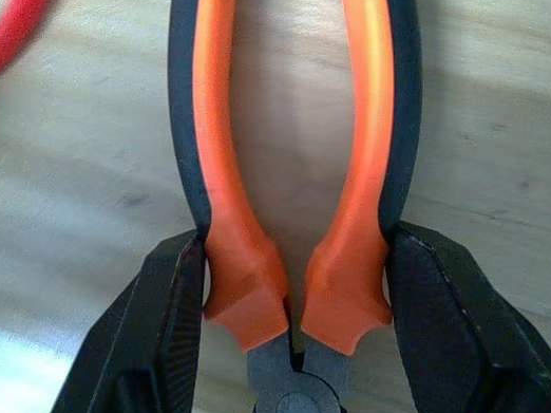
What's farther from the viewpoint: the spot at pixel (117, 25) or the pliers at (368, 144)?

The spot at pixel (117, 25).

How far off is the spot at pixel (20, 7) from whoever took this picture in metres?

0.104m.

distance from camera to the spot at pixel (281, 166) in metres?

0.101m.

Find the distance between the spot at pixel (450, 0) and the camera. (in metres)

0.096m.

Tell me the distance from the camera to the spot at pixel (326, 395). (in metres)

0.095m.

